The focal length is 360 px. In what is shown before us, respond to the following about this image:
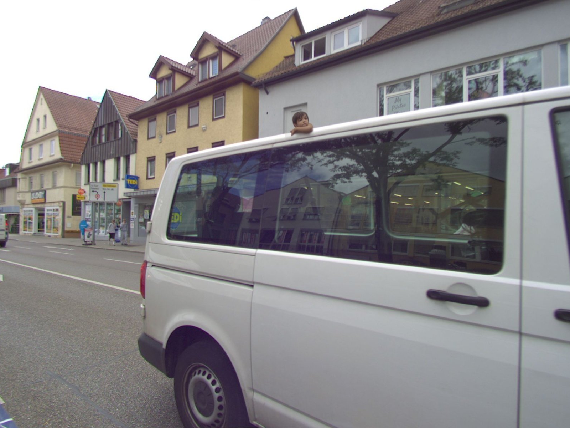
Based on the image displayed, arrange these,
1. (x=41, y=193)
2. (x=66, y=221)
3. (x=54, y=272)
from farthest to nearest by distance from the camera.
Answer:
(x=41, y=193) > (x=66, y=221) > (x=54, y=272)

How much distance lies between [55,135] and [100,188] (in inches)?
629

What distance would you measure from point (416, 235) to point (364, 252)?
499 mm

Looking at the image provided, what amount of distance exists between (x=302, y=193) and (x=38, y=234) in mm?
43062

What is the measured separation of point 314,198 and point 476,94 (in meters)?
0.78

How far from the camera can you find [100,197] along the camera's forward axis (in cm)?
2223

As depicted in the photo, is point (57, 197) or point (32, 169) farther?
point (32, 169)

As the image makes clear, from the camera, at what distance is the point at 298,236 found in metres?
3.81

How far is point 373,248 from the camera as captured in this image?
11.1 feet

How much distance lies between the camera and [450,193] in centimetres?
142

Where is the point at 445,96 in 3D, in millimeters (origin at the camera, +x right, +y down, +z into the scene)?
(614, -440, 1418)

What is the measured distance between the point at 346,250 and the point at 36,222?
142 feet

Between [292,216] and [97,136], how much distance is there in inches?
1242

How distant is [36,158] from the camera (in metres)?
36.5

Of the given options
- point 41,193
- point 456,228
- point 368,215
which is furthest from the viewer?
point 41,193

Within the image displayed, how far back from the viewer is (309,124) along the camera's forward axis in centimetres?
166

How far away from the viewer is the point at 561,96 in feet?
4.28

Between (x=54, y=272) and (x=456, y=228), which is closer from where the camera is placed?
(x=456, y=228)

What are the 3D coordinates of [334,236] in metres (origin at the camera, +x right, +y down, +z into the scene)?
(0.49, 0.22, 3.58)

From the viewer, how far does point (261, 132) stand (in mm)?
1927

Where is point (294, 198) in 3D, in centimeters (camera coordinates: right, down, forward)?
(5, -8, 184)

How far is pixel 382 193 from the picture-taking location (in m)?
1.68

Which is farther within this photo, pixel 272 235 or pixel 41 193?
pixel 41 193
